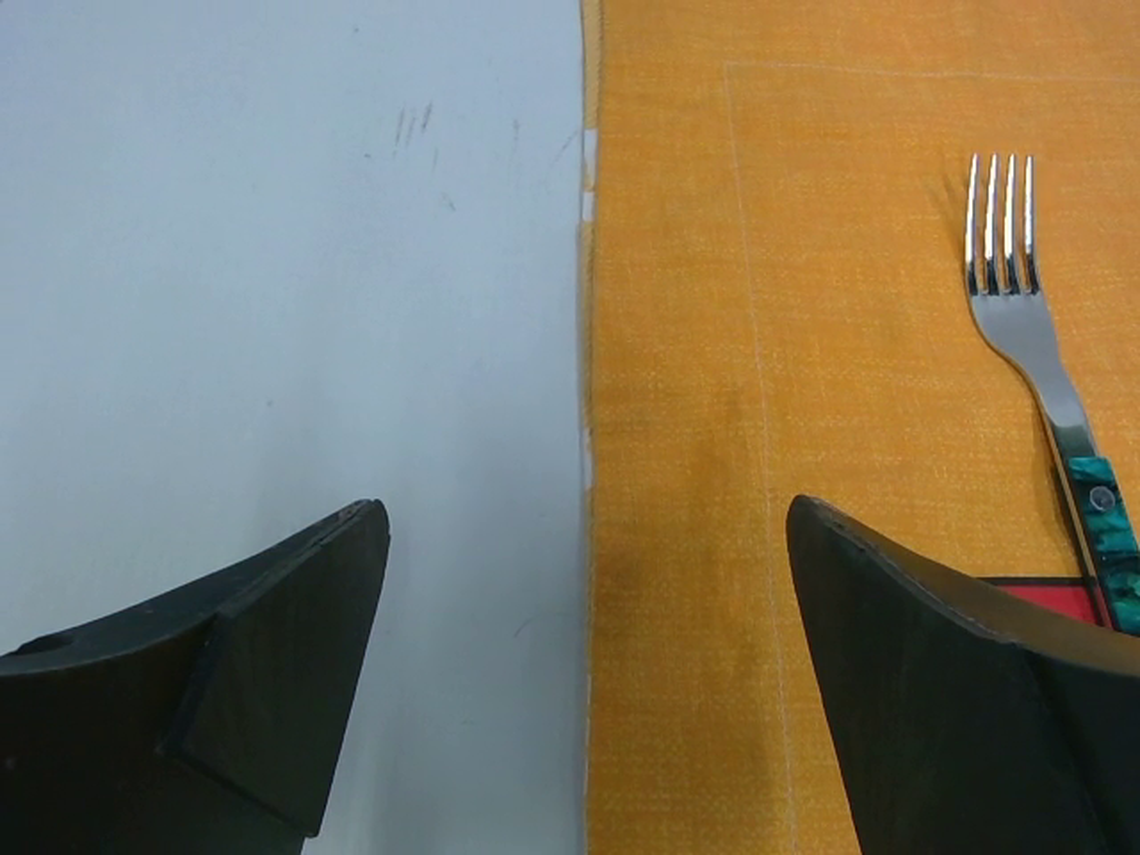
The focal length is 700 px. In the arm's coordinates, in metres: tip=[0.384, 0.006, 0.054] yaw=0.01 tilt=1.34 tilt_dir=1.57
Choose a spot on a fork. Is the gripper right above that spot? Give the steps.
Fork: at (1007, 301)
Spot straight below the gripper: (579, 566)
Offset right in the image ~ 0.135 m
Offset up in the image ~ 0.084 m
Image right, in the arm's axes = (cos(yaw), sin(yaw)) = (cos(0.01), sin(0.01)) = (1.000, 0.010)
Image up, in the arm's axes = (-sin(yaw), cos(yaw)) = (-0.010, 1.000)
Move = offset right * image right + offset up * image up = 0.135 * (1.000, 0.010) + 0.084 * (-0.010, 1.000) = (0.134, 0.085) m
Target = tip + move = (0.384, 0.006) + (0.134, 0.085) = (0.518, 0.091) m
Length of the move = sqrt(0.134**2 + 0.085**2) = 0.159 m
Lined up (within 0.02 m)? 0.159 >= 0.02, so no
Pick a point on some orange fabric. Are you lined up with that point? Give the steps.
Orange fabric: at (789, 348)
Spot straight below the gripper: (579, 566)
Offset right in the image ~ 0.063 m
Offset up in the image ~ 0.065 m
Image right, in the arm's axes = (cos(yaw), sin(yaw)) = (cos(0.01), sin(0.01)) = (1.000, 0.010)
Image up, in the arm's axes = (-sin(yaw), cos(yaw)) = (-0.010, 1.000)
Move = offset right * image right + offset up * image up = 0.063 * (1.000, 0.010) + 0.065 * (-0.010, 1.000) = (0.062, 0.066) m
Target = tip + move = (0.384, 0.006) + (0.062, 0.066) = (0.446, 0.072) m
Length of the move = sqrt(0.062**2 + 0.066**2) = 0.091 m
Lined up (within 0.02 m)? 0.091 >= 0.02, so no
